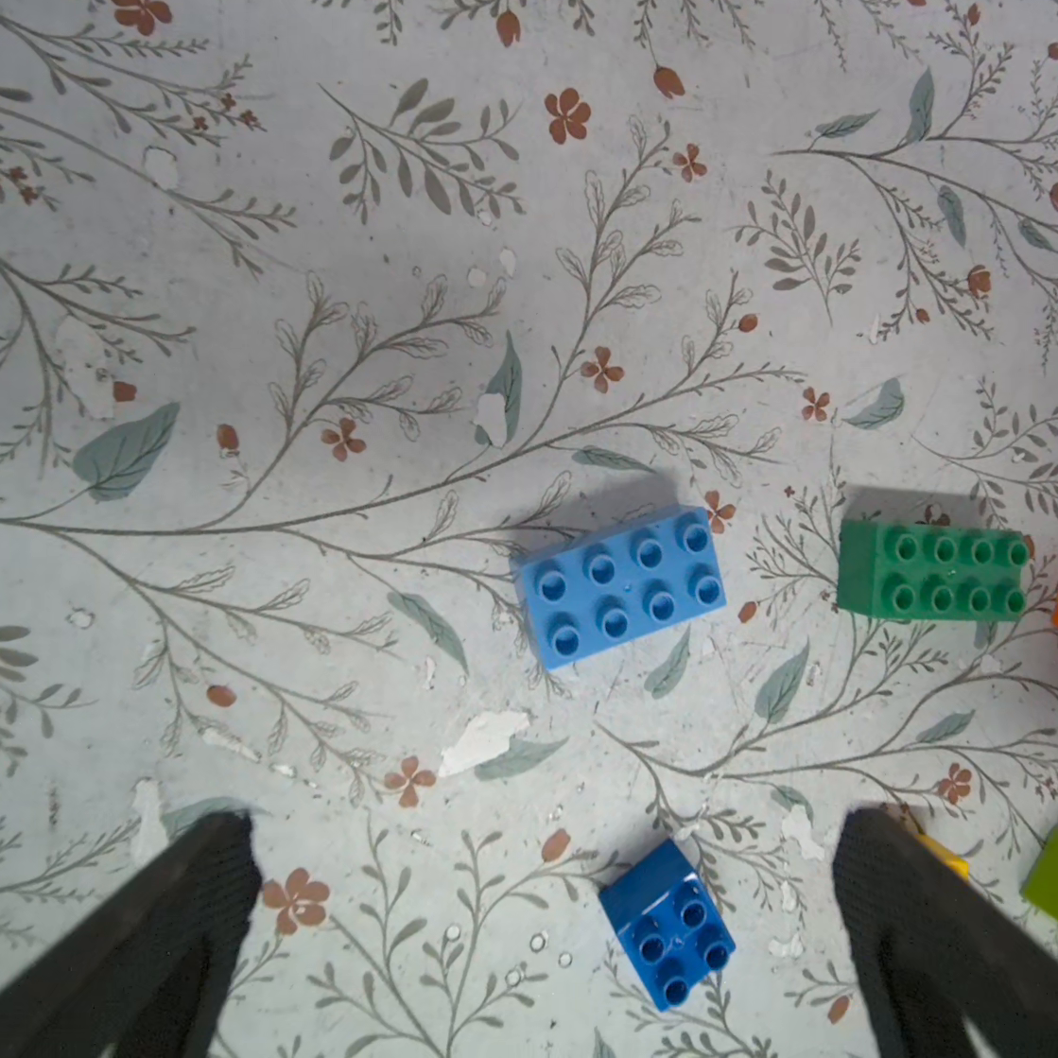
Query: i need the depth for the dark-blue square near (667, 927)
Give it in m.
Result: I'd say 0.206 meters.
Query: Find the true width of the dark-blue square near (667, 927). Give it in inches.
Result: Somewhere near 1.3 inches.
